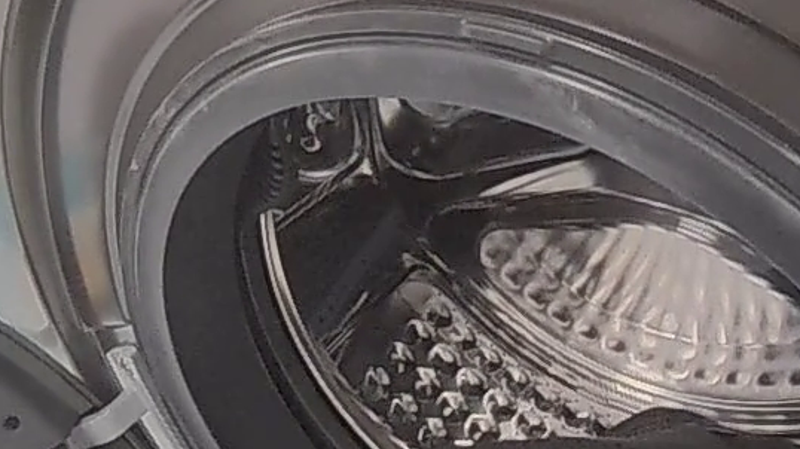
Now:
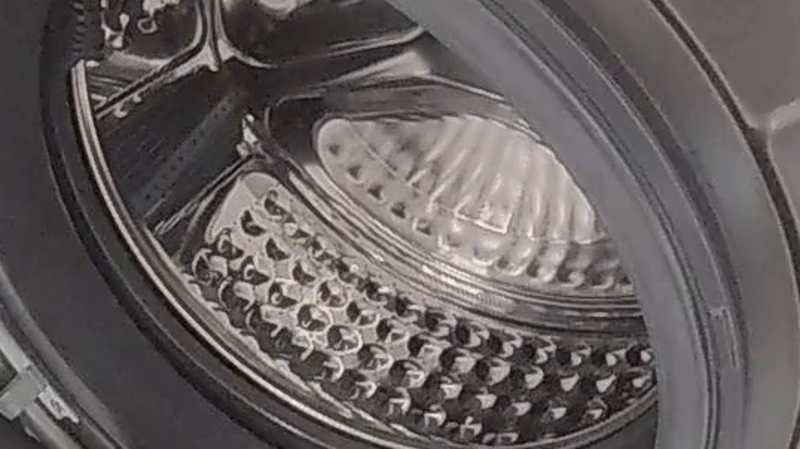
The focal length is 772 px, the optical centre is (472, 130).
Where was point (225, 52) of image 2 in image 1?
[382, 163]
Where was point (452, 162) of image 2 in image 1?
[618, 267]
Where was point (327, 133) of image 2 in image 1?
[490, 242]
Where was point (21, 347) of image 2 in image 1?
out of view
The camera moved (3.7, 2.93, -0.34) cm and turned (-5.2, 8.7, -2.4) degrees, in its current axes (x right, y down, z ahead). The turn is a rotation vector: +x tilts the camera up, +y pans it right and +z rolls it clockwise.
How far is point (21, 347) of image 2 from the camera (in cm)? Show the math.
In image 1: out of view, so can't triangulate
Depth ~ 34.8 cm
